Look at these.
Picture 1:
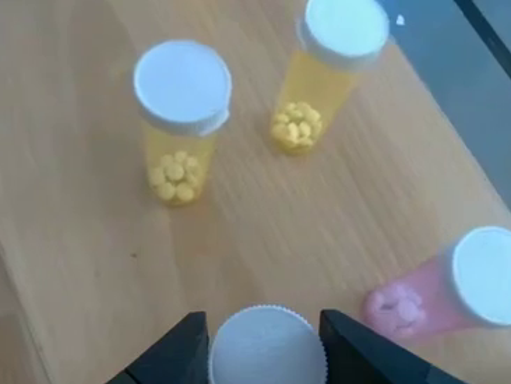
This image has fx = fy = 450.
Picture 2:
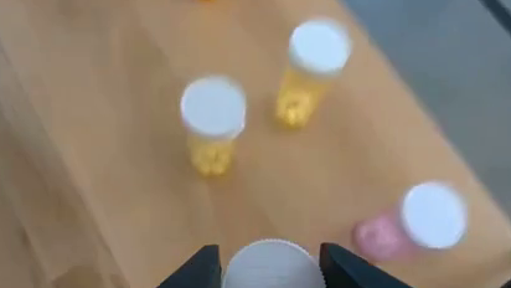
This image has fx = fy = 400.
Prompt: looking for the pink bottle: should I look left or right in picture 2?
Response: right

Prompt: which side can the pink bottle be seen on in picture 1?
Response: right

